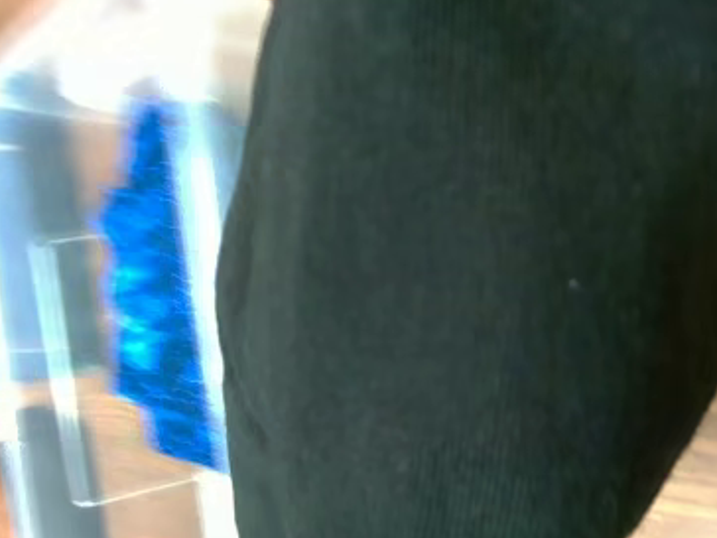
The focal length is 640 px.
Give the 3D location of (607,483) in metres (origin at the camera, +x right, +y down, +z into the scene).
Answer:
(0.028, 0.024, 0.069)

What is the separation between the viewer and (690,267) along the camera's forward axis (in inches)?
2.85

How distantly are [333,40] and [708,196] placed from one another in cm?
4.8

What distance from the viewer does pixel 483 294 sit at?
0.228ft

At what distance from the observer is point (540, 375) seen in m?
0.068

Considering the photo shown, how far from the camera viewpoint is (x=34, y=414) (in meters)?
0.452

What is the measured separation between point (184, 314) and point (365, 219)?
0.343 meters

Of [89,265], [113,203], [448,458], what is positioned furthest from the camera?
[89,265]

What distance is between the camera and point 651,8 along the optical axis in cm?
6.9

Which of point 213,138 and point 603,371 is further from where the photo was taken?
point 213,138

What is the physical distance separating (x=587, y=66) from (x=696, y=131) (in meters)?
0.015

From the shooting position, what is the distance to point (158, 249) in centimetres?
41.7

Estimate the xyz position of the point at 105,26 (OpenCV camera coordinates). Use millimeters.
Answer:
(-125, -120, 329)

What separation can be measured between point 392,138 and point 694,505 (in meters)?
0.267

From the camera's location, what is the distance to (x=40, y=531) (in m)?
0.447

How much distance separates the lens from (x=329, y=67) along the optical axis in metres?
0.076

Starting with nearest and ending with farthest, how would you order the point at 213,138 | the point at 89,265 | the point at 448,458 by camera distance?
the point at 448,458, the point at 213,138, the point at 89,265

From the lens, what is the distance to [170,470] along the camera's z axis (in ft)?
1.747

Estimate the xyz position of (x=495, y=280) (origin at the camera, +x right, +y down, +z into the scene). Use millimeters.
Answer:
(15, 1, 69)

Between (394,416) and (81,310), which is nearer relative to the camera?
(394,416)

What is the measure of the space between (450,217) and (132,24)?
30.6 centimetres

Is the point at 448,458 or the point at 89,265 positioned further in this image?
the point at 89,265

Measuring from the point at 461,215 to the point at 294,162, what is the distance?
22mm
